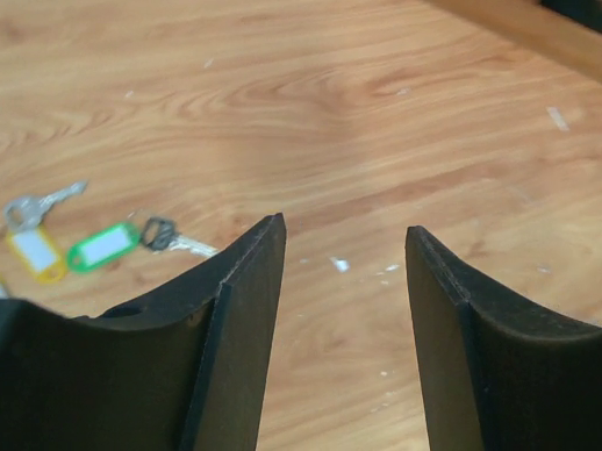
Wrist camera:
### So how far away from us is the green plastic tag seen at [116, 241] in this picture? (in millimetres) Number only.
315

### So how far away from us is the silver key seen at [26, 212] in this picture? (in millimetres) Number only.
307

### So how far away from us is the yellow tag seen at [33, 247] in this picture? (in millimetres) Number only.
303

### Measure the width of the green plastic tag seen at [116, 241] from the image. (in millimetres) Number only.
21

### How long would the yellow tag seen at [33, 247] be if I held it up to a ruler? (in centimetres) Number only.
4.0

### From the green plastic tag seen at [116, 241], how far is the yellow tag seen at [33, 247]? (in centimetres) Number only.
5.3

